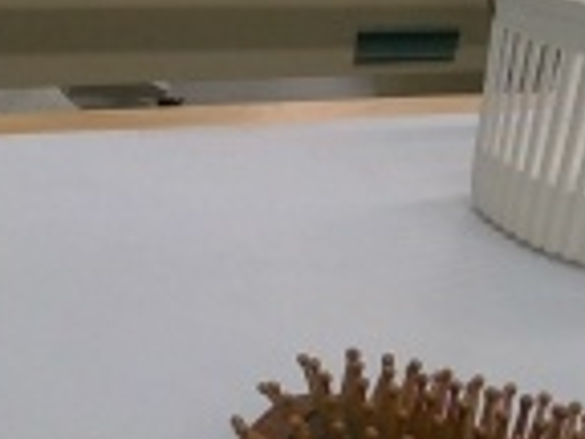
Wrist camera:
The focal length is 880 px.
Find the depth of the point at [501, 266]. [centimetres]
35.7 cm

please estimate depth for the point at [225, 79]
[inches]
63.0 in

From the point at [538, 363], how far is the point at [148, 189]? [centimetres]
18.8 cm

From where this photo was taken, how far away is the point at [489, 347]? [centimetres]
30.1 cm

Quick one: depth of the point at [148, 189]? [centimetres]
39.6 cm

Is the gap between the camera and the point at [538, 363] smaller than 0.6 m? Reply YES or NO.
YES

